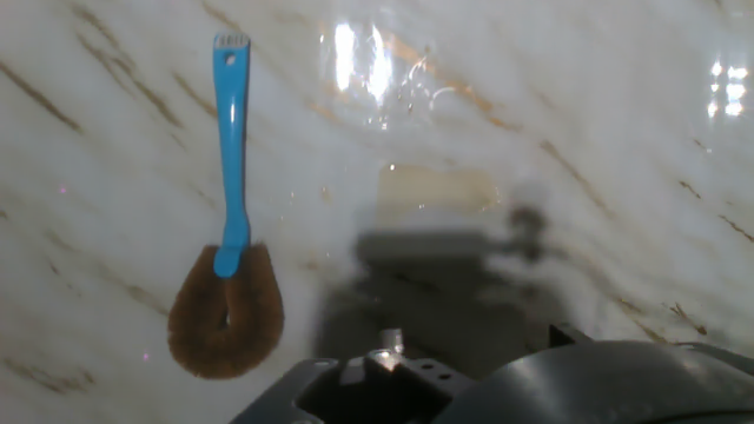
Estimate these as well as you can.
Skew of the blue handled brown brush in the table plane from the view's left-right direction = 88°
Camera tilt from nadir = 7°
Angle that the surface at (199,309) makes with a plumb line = 86°
